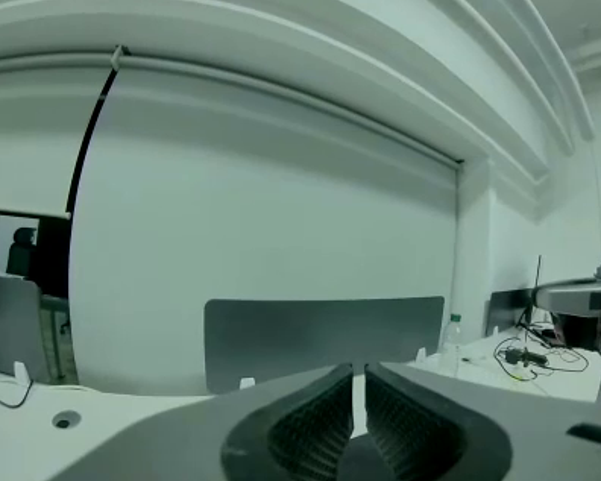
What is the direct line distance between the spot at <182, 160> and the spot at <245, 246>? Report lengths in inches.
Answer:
14.4 inches
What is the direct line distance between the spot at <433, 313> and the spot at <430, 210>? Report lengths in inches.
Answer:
24.2 inches
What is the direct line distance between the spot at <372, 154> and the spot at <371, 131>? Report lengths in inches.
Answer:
4.6 inches
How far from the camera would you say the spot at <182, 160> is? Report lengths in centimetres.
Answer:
76.1 centimetres
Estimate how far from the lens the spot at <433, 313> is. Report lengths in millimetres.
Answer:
735 millimetres
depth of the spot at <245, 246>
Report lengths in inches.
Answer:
32.1 inches
